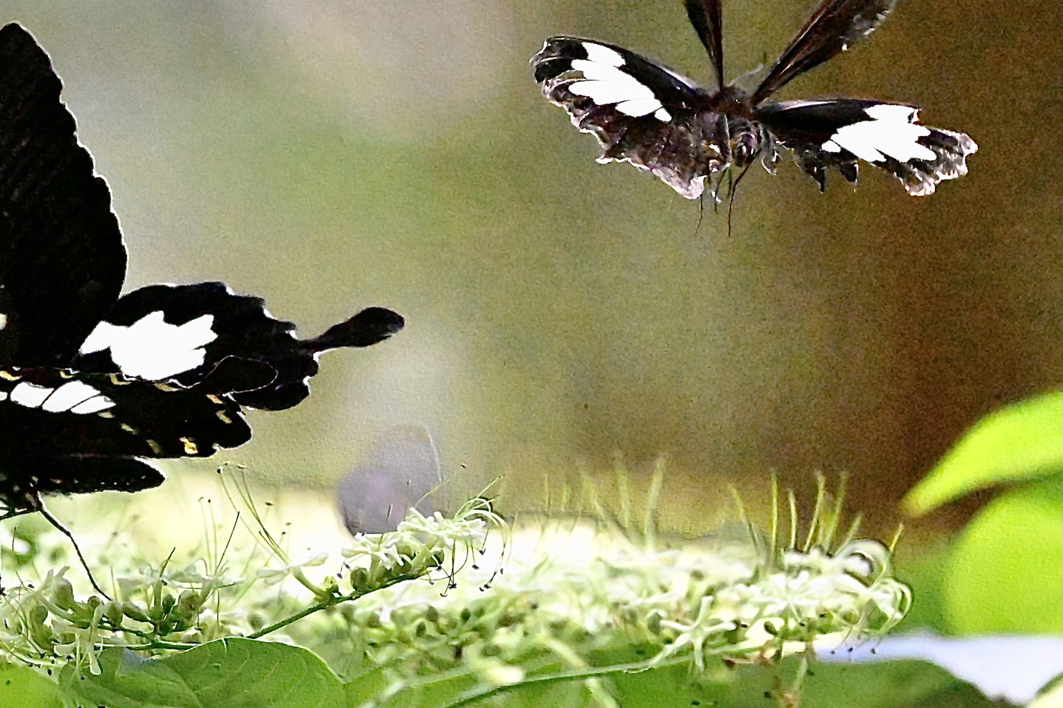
Question: I want to know how far the white flower cluster near (618, 606) is from the camera. Reply in plain English.
Answer: Depth: 31 centimeters.

Question: what length is the white flower cluster near (618, 606)
Reply in plain English.
Answer: 9 centimeters end to end.

Question: What's the spatial distance between the white flower cluster near (618, 606) and the black butterfly perched on flower near (47, 297)? Reply in plain English.
Answer: I'd say 10 centimeters.

Question: Please tell me the depth of the black butterfly perched on flower near (47, 297) as seen from the camera. Reply in plain English.
Answer: It's 30 centimeters away.

